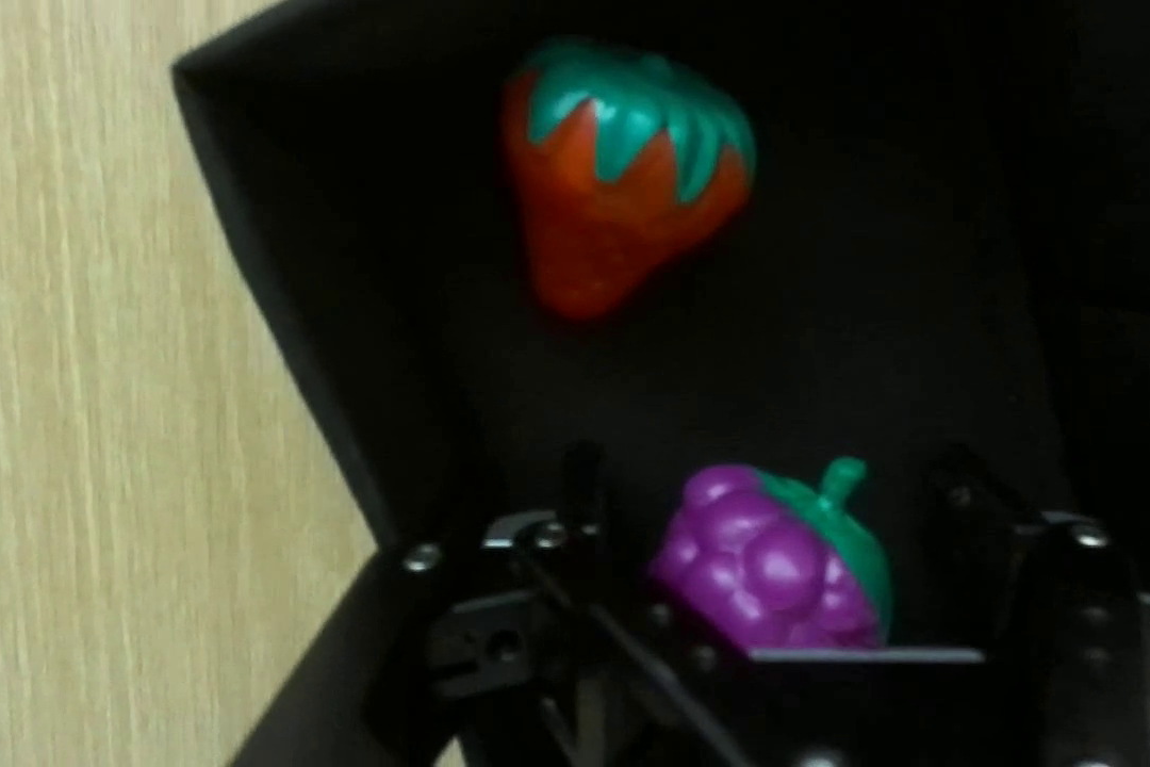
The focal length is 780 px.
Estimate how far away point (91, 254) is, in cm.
17.2
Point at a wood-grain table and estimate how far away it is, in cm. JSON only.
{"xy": [109, 426], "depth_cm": 18.0}
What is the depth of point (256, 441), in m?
0.181
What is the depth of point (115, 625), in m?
0.191
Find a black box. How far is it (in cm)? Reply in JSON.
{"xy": [321, 288], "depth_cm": 12.4}
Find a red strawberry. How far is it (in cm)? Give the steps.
Location: (619, 192)
Edge pixels: (515, 193), (752, 142)
Apparent span = sqrt((752 - 515)^2 + (193 - 142)^2) = 242 px
Actual span ≈ 3.9 cm
Distance = focal length * actual span / apparent span = 780 * 3.9 / 242 = 12.6 cm
